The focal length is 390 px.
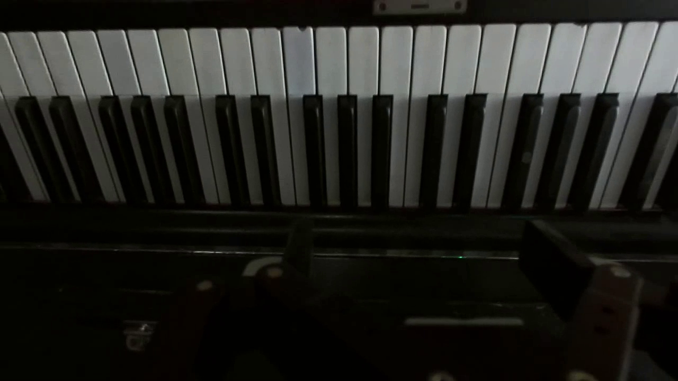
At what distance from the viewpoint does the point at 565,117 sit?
0.288 meters

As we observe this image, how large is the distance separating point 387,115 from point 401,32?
0.195ft

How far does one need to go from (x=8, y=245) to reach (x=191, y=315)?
32.9 centimetres

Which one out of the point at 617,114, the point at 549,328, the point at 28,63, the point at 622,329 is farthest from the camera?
the point at 28,63

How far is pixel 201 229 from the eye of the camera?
333 millimetres

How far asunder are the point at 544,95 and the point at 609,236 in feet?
0.412

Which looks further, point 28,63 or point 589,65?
point 28,63

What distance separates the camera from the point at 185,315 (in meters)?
0.096

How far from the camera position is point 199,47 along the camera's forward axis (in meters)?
0.292

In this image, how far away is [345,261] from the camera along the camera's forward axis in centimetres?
30.7

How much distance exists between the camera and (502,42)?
276mm

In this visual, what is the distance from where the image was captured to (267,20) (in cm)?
29.6

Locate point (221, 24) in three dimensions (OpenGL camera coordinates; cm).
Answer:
(-9.2, 12.9, -29.9)

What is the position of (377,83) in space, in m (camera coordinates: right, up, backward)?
(0.027, 0.082, -0.295)

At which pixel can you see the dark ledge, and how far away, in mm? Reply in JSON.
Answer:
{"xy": [397, 229], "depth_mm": 323}

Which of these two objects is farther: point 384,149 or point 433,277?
point 384,149

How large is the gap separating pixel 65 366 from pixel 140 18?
0.848ft

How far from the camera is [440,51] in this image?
0.281 m
